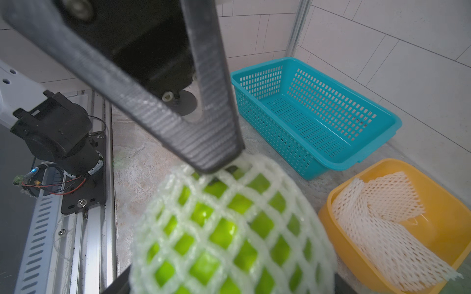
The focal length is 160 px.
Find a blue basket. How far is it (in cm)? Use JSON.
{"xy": [324, 127], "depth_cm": 49.9}
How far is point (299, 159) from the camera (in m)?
0.355
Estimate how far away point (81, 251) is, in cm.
27.9
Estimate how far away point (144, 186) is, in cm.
35.9
